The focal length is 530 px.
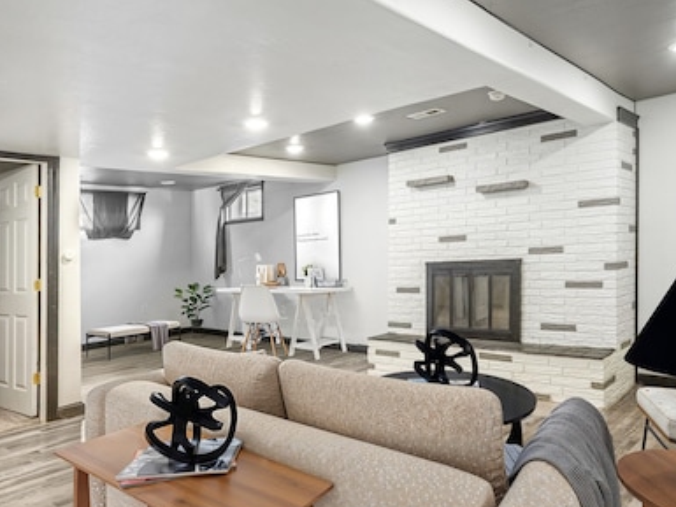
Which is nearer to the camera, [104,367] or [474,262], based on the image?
[474,262]

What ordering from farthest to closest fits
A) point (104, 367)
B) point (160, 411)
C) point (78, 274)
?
point (104, 367), point (78, 274), point (160, 411)

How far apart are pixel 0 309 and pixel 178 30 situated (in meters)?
3.58

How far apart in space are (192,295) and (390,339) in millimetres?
4338

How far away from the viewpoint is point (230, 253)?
8.45 m

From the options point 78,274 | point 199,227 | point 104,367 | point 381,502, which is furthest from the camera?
point 199,227

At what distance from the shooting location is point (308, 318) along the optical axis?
21.2 feet

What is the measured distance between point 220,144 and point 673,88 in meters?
3.59

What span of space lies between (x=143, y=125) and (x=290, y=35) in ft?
5.77

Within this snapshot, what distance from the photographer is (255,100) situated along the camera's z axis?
3.22 meters

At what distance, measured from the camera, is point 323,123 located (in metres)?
3.75

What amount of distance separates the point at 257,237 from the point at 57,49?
5.71 metres

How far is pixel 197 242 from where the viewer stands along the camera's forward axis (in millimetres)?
8977

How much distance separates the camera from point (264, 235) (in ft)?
26.1

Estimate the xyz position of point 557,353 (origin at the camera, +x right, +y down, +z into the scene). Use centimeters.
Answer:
(177, 81, 409)

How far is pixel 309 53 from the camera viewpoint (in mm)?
2482

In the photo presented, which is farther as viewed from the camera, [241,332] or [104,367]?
[241,332]

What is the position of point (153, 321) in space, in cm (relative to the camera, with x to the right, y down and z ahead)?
(-263, 100, 772)

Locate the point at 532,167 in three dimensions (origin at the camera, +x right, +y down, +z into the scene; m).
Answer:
(1.72, -0.75, 4.58)

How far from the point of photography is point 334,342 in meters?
6.97

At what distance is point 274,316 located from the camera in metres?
6.47

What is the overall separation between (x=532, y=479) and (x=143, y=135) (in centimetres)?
361

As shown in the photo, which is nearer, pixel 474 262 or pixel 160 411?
pixel 160 411
